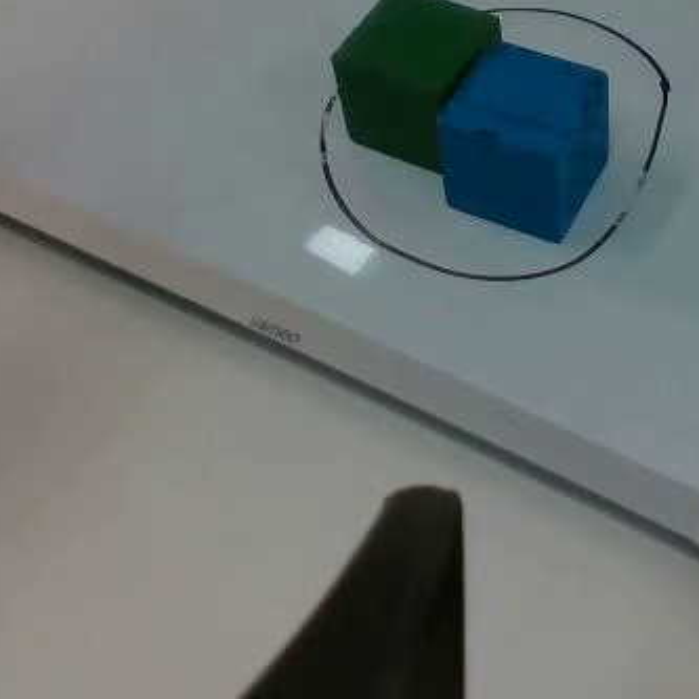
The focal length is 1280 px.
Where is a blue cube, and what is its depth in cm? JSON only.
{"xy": [523, 131], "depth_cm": 46.2}
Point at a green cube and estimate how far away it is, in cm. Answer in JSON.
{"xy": [416, 47], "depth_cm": 49.5}
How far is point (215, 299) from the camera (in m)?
0.48
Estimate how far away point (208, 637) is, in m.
0.40
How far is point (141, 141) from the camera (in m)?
0.54
